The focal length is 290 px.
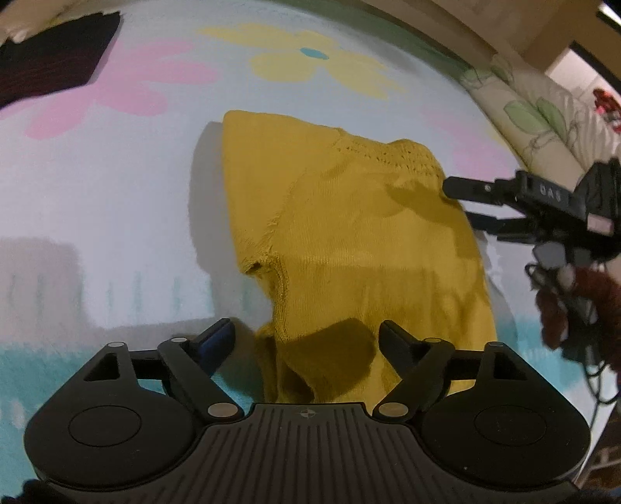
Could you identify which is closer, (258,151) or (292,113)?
(258,151)

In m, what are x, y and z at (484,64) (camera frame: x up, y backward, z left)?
(0.798, -0.793, -0.707)

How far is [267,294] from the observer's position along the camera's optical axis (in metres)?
0.15

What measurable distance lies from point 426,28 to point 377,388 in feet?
3.71

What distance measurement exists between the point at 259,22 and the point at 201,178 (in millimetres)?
409

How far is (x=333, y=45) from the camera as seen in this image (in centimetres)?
41.4

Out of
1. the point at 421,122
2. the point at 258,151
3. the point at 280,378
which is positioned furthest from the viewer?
the point at 421,122

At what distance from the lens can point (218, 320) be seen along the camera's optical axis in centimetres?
13.6

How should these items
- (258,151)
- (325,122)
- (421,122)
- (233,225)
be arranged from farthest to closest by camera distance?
(421,122) > (325,122) > (258,151) > (233,225)

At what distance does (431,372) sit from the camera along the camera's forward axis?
7.7 centimetres

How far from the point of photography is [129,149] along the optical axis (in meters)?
0.17

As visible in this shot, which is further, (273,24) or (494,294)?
(273,24)

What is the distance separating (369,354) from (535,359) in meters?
0.22

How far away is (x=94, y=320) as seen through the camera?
11.3cm

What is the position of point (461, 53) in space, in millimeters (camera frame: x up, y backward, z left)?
(804, -773, -587)

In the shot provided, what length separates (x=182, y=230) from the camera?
155 mm

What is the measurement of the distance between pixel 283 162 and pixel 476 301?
0.18 metres

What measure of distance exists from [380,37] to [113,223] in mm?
788

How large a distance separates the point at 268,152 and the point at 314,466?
0.622 ft

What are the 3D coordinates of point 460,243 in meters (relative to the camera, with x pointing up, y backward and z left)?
(0.017, -0.220, -0.128)

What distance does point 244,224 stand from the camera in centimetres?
16.3

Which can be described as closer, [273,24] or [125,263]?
[125,263]

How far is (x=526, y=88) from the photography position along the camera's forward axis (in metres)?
0.49
